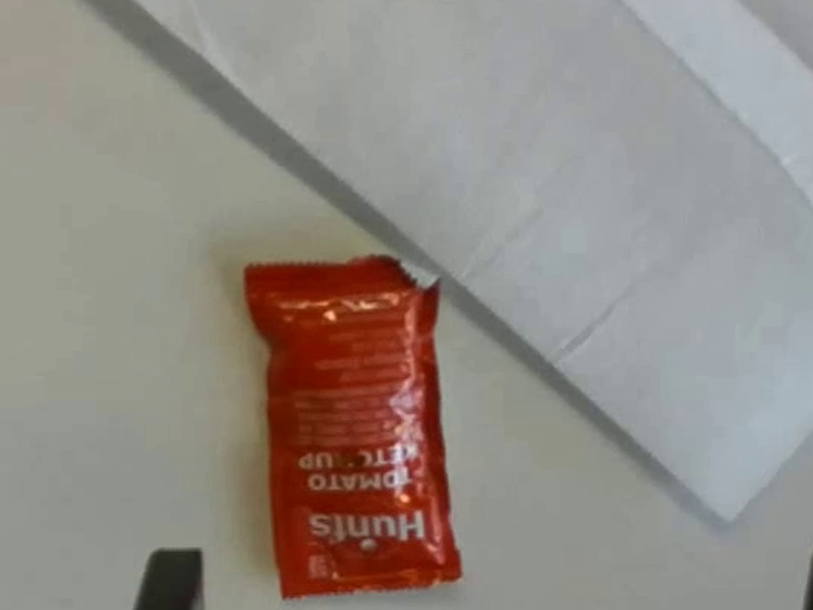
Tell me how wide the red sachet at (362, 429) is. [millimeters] My estimate is 34mm.
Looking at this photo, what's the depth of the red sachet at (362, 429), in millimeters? Looks like 222mm.
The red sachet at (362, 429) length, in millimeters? It measures roughly 67mm.
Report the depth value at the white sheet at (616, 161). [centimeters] Estimated at 21.4cm.
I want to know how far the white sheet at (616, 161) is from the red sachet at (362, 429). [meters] About 0.070m apart.
